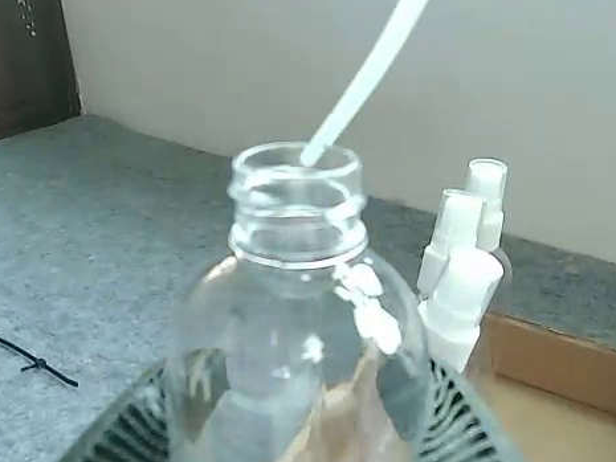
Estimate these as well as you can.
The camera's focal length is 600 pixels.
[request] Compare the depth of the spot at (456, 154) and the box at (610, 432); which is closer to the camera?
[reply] It's the box at (610, 432).
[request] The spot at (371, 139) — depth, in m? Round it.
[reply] Depth: 0.54 metres.
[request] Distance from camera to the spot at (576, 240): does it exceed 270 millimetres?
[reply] Yes.
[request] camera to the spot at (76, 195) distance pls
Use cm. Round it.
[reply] It's about 57 centimetres away.
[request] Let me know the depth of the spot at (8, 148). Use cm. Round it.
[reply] That's 68 centimetres.
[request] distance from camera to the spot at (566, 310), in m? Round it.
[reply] 0.41 metres or so.
